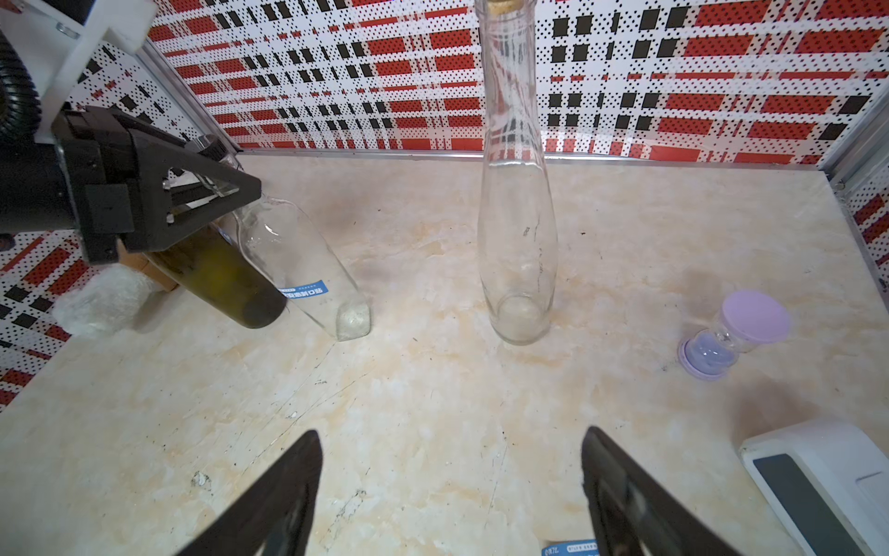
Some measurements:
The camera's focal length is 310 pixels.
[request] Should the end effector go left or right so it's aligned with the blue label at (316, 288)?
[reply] left
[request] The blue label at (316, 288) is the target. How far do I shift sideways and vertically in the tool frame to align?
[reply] left 150 millimeters and down 83 millimeters
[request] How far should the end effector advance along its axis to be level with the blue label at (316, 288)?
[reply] 243 millimeters
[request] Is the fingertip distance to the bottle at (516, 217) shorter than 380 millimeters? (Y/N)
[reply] Y
